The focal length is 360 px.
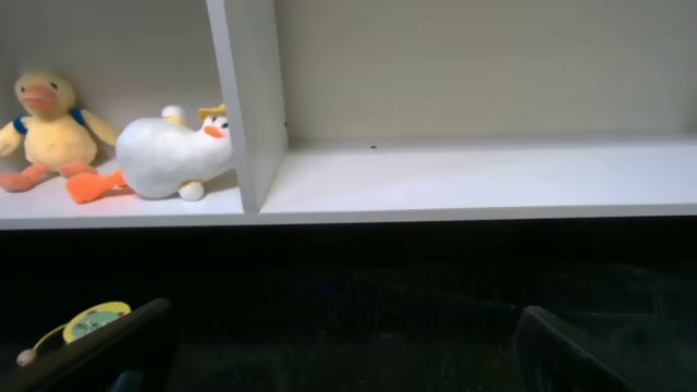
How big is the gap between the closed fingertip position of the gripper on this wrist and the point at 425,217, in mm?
229

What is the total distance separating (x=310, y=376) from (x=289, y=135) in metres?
0.318

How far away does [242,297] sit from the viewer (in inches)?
14.14

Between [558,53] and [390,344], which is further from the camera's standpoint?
[558,53]

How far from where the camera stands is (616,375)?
6.5 cm

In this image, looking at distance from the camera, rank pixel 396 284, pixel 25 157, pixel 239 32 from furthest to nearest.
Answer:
pixel 25 157
pixel 396 284
pixel 239 32

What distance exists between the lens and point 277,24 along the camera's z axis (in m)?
0.433

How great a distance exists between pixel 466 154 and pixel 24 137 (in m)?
0.500

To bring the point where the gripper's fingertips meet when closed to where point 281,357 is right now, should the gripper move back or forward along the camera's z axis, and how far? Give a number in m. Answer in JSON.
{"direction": "forward", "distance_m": 0.195}

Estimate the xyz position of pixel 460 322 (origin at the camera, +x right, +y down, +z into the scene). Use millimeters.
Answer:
(101, 110, 318)

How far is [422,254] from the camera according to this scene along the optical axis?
1.332ft

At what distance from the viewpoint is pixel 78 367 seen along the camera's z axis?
65 mm

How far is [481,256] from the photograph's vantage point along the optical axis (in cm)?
39.8

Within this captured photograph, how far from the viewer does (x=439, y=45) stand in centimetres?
44.2

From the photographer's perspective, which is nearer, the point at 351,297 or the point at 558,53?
the point at 351,297

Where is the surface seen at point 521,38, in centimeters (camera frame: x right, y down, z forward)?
(21.5, -19.9, 43.7)

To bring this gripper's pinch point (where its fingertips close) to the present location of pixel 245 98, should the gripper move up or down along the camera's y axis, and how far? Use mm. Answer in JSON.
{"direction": "up", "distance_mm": 116}

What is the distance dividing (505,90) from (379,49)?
0.174 meters

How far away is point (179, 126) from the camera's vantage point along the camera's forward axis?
347 mm

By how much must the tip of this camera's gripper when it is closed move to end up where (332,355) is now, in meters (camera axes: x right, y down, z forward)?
(-0.012, 0.099, 0.195)

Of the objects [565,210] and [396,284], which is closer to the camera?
[565,210]

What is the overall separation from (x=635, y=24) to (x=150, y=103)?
23.82 inches

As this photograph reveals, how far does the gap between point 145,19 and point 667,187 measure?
578 millimetres

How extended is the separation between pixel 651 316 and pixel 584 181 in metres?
0.132

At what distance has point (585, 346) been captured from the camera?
7.4 centimetres

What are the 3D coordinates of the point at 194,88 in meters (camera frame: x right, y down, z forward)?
(-0.189, -0.138, 0.442)

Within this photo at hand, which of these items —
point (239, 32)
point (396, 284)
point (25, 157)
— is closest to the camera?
point (239, 32)
